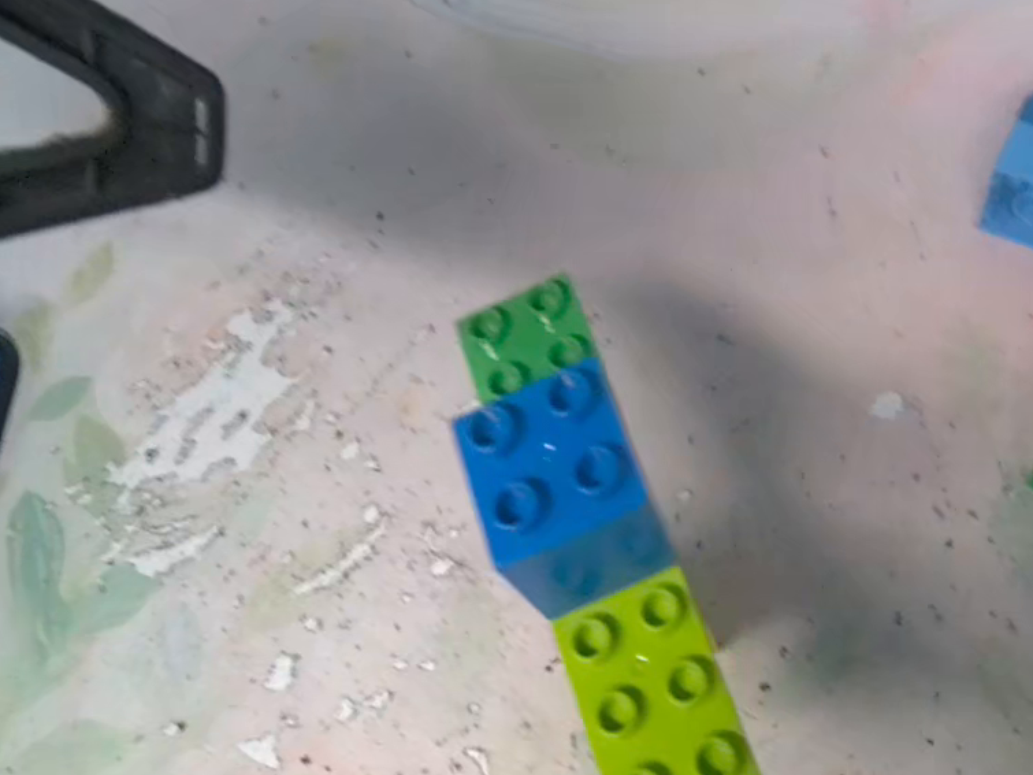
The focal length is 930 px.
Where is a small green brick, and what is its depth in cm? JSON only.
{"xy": [641, 657], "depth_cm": 18.9}
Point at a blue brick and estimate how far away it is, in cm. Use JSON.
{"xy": [549, 463], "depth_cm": 18.0}
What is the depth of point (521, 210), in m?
0.37
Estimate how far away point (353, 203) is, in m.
0.38
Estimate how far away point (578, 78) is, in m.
0.39
